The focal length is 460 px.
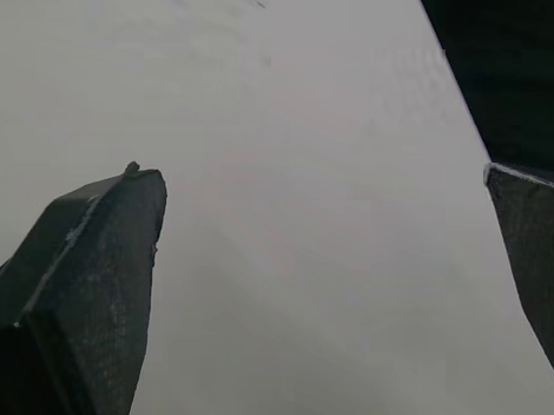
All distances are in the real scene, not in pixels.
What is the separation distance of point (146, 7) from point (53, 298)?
0.661 ft

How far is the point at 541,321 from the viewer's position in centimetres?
7.8

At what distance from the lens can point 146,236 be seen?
90 millimetres

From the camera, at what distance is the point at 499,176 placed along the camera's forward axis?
9.3 centimetres

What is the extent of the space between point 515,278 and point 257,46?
18.8 cm

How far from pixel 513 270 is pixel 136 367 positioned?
2.79 inches

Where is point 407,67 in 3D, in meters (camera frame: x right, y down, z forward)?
(0.082, -0.087, 0.282)

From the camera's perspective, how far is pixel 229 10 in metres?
0.252

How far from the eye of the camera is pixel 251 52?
9.04 inches

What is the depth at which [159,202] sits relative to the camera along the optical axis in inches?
3.84

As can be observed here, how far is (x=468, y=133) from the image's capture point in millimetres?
253

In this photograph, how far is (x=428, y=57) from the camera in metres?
0.306

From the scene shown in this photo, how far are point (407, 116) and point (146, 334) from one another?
19.5cm

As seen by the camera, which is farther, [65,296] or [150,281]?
[150,281]

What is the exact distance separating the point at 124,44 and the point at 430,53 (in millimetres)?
212

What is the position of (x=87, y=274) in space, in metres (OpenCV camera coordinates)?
(-0.025, 0.009, 0.063)

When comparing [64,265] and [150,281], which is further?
[150,281]

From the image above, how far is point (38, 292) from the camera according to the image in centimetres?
5.7

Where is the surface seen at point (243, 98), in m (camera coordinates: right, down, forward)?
(-0.015, -0.048, 0.201)
